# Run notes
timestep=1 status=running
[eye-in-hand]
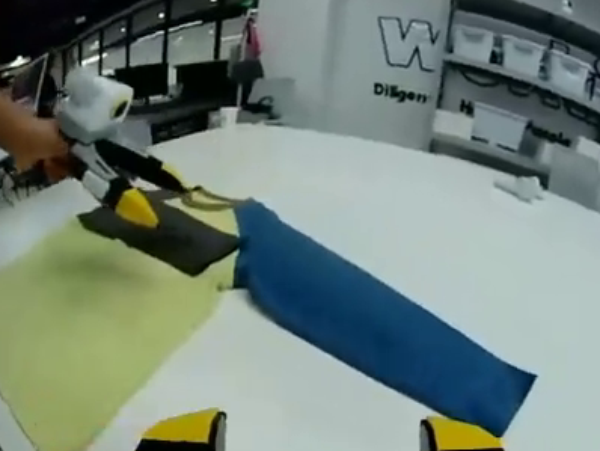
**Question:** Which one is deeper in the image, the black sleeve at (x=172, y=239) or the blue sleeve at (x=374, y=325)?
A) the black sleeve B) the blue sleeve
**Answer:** A)

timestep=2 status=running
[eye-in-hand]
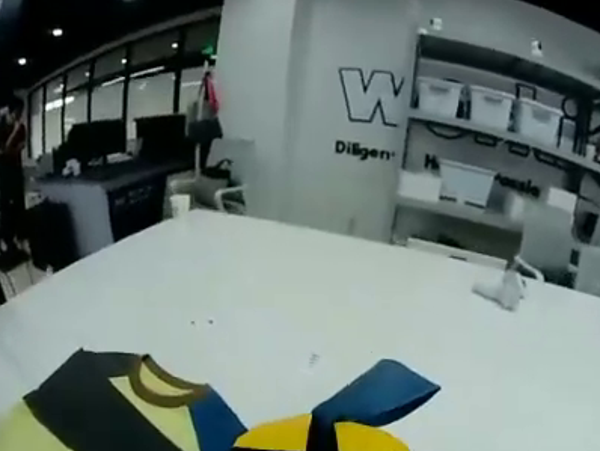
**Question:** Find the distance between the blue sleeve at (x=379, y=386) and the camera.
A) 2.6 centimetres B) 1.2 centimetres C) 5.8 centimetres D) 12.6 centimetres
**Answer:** D)

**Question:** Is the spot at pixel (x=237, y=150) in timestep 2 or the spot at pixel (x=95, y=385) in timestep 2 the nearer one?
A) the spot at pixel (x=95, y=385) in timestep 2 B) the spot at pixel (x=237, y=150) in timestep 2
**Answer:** A)

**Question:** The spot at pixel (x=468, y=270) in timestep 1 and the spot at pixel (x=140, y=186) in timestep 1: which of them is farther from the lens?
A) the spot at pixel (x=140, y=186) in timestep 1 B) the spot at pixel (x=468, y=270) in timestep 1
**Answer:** A)

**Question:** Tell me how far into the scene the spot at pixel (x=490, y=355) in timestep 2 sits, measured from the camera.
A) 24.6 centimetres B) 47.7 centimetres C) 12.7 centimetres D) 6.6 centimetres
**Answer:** B)

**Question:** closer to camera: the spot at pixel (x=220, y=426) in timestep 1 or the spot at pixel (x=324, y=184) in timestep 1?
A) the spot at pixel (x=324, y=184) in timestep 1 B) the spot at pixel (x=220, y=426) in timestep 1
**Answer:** B)

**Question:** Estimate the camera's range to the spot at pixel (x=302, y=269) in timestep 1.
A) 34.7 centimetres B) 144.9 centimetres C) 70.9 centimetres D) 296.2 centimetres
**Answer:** A)

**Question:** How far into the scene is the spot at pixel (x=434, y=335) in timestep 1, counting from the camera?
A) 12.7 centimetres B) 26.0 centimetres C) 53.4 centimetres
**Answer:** B)

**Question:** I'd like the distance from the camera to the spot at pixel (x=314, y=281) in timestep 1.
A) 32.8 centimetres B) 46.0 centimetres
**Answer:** A)

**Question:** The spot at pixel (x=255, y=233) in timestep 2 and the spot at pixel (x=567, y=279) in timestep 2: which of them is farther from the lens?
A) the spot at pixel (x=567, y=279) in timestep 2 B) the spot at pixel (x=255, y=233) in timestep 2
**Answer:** A)

